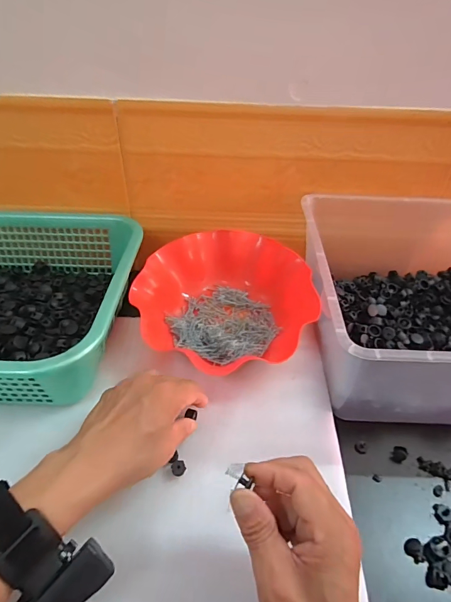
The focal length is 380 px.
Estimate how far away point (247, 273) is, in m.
0.466
